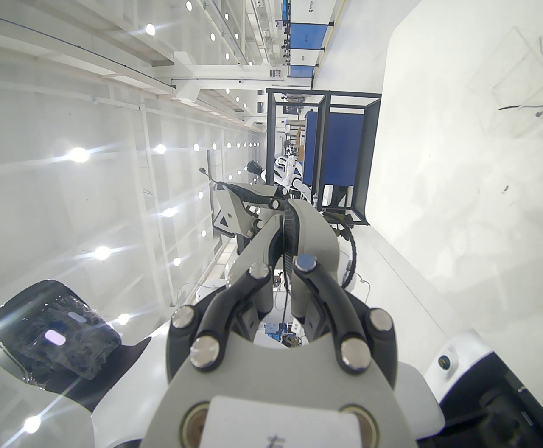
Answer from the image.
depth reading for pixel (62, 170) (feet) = 10
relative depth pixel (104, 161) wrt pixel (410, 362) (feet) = 8
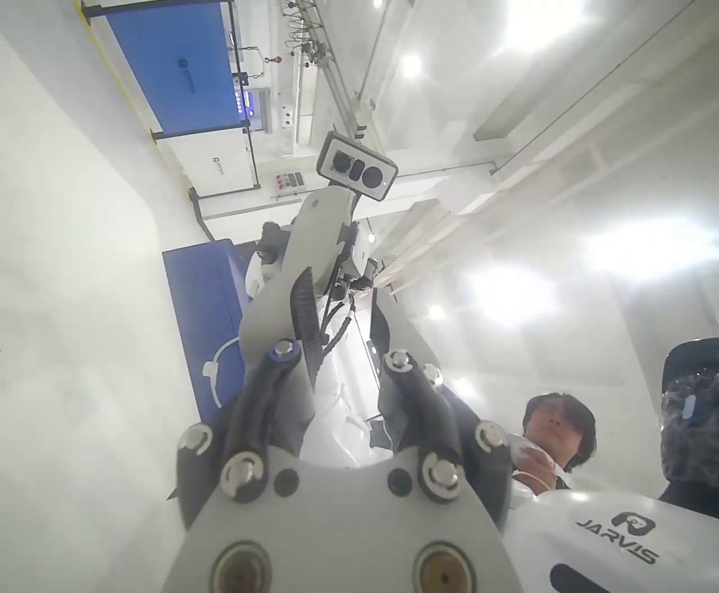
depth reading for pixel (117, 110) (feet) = 7
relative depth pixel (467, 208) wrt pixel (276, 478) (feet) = 18
